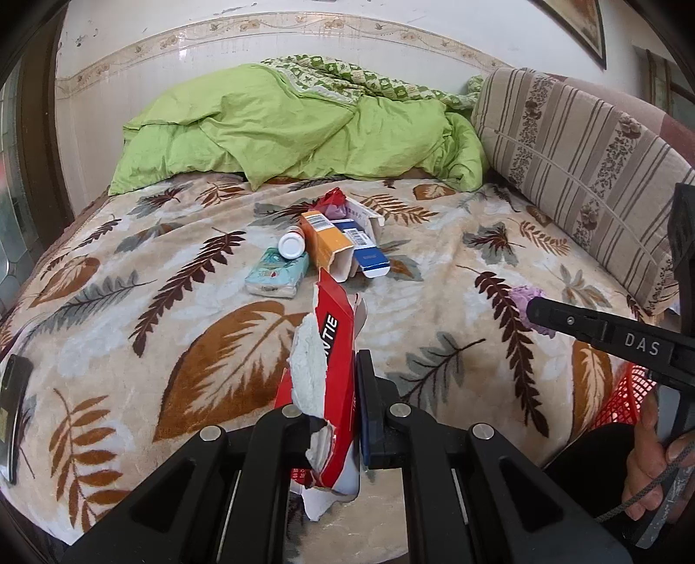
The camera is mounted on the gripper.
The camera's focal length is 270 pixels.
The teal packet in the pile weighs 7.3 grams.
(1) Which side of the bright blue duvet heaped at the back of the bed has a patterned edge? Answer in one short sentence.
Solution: The duvet heaped at the back is lime green, not bright blue, and its patterned part shows along the top.
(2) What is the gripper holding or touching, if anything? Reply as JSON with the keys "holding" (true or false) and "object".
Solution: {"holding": true, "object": "torn red carton"}
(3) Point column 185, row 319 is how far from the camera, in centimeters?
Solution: 22.7 cm.
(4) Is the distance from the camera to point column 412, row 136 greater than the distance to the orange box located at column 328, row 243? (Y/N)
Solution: Y.
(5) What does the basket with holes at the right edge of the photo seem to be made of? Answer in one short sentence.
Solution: It seems to be made of plastic.
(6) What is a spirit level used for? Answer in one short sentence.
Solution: A spirit level is used to check whether a surface is perfectly horizontal or vertical.
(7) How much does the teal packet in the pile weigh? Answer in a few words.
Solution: 7.3 grams
